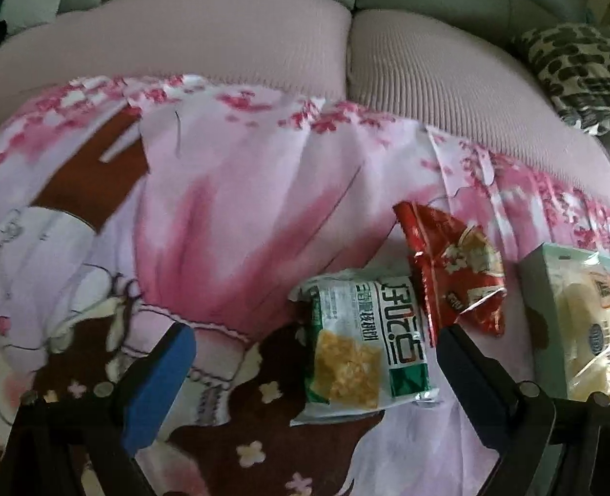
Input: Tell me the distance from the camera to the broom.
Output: Broom not found.
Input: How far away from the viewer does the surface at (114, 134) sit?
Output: 182 millimetres.
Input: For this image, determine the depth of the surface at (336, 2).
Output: 567 millimetres.
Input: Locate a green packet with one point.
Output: (364, 354)
